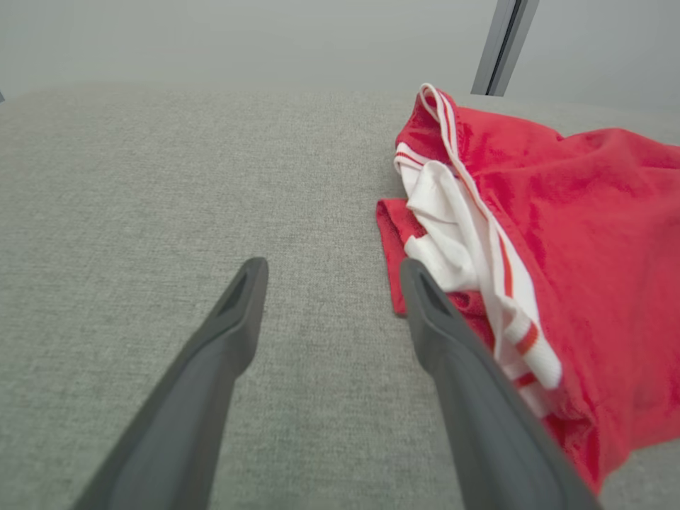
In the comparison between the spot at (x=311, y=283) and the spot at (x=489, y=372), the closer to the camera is the spot at (x=489, y=372).
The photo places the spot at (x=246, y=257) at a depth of 16.9 cm.
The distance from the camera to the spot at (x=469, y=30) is 57.1 cm.
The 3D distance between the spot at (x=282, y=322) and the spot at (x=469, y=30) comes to 64.1 cm.
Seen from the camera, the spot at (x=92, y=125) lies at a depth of 27.1 cm.
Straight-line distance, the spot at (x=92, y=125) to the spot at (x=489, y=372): 33.0 cm.
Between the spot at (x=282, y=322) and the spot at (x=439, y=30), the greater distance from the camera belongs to the spot at (x=439, y=30).
